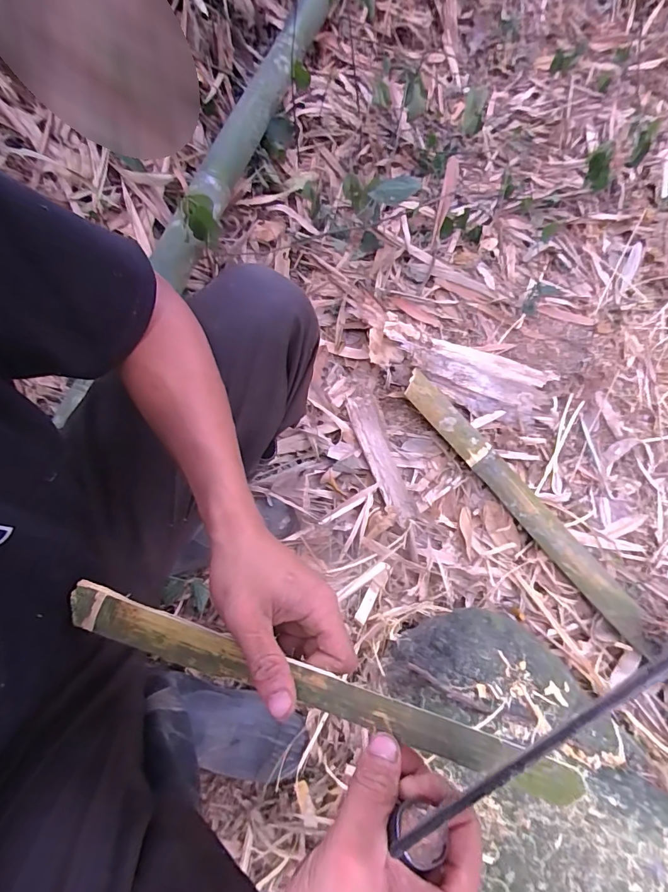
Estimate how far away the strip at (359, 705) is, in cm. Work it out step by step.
Edge pixels: (70, 600), (580, 792)
Real span ≈ 34.3 cm
Span in pixels = √((580 − 70)² + (792 − 600)²) = 545 px
Focal length ≈ 430 px
Distance = focal length × real span / span in pixels = 430 × 34.3 / 545 = 27.1 cm
